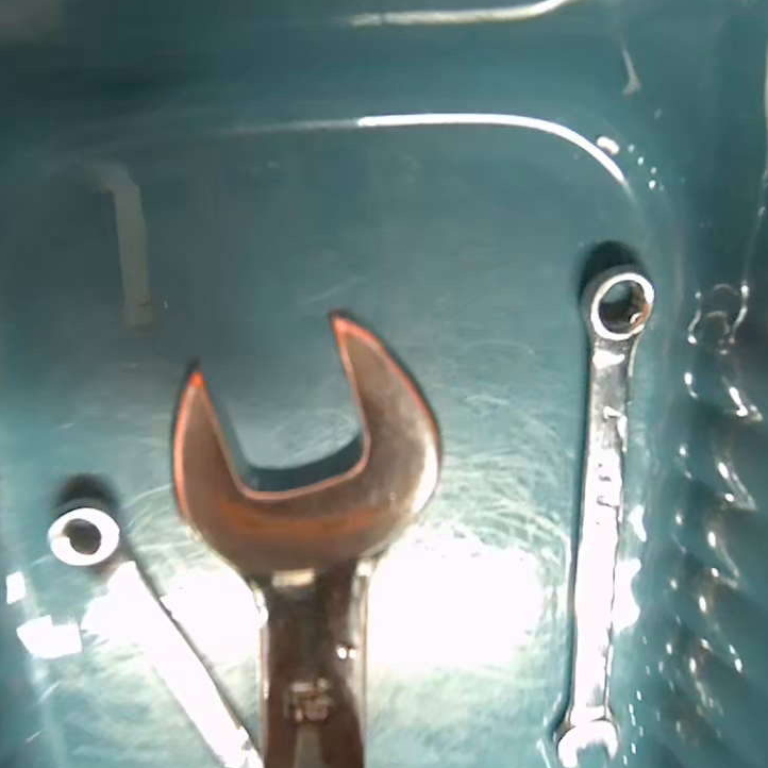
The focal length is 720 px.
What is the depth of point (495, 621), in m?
0.158
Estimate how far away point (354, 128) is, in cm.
12.6
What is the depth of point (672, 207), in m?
0.131
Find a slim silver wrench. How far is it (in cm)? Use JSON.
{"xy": [623, 293], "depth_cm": 13.7}
